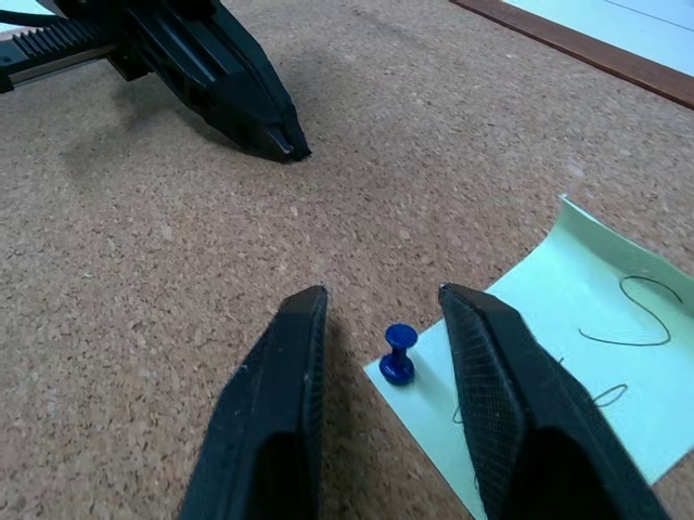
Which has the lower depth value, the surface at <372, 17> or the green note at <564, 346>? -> The green note at <564, 346>
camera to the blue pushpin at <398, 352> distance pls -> ~3.6 inches
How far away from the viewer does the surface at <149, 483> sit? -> ~3.4 inches
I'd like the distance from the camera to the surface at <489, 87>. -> ~7.0 inches
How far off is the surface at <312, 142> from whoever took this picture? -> ~6.3 inches
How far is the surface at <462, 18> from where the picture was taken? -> ~8.8 inches
